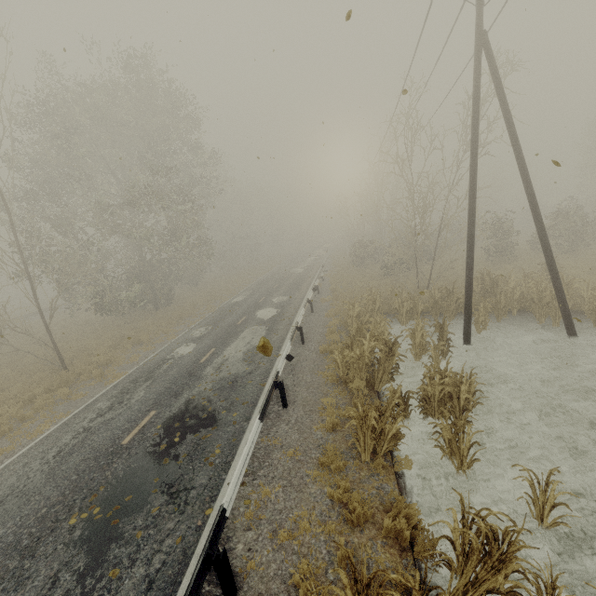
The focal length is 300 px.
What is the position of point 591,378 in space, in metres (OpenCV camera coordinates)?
(9.00, 2.47, 9.12)

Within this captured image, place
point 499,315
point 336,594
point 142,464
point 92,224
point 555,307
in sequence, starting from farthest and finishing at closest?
point 92,224
point 499,315
point 555,307
point 142,464
point 336,594

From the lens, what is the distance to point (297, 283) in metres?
28.3

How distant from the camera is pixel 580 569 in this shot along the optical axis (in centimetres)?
482

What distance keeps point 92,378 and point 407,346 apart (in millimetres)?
14894

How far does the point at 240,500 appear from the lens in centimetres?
640

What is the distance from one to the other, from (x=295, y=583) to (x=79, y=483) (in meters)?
5.91

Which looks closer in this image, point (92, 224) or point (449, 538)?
point (449, 538)

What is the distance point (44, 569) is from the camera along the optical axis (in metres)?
5.38

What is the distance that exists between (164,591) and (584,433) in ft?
31.5

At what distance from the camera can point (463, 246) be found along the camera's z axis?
111 ft

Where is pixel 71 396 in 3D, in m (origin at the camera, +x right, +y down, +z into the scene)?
(-9.80, 4.24, 12.88)

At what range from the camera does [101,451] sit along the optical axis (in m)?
8.41

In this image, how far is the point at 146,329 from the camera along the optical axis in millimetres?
21328

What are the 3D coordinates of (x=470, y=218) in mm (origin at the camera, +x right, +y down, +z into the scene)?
(6349, -2927, 10953)

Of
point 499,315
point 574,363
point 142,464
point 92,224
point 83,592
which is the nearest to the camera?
point 83,592

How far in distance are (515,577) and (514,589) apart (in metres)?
0.18

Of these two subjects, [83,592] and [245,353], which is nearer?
[83,592]

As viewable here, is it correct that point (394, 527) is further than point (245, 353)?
No

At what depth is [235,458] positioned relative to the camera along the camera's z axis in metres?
7.46

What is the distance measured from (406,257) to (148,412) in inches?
580

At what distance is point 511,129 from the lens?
10.1 metres
